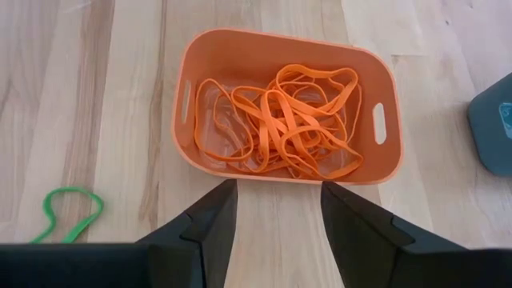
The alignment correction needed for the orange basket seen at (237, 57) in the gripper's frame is 2.6cm to the left and 4.9cm up.
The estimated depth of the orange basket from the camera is 20.4cm.
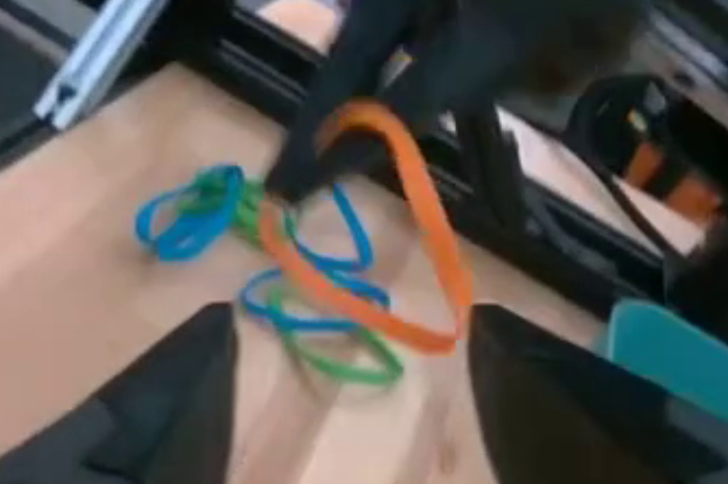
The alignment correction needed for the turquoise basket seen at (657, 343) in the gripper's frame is 16.8cm to the right and 12.1cm down.
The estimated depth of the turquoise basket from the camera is 33.7cm.
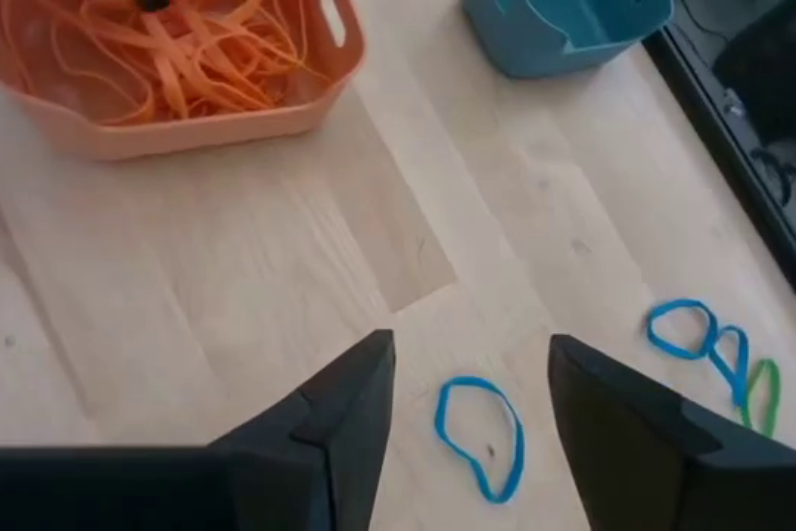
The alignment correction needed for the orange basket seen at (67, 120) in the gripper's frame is 15.0cm to the left and 4.5cm up.
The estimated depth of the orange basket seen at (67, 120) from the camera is 18.2cm.
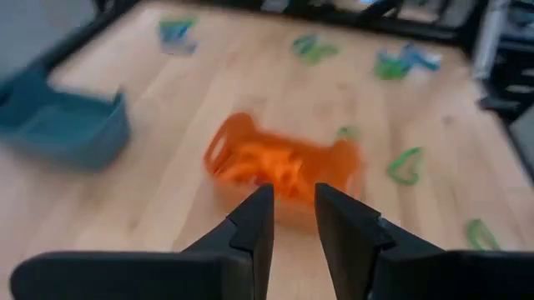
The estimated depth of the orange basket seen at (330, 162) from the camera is 32.2cm.
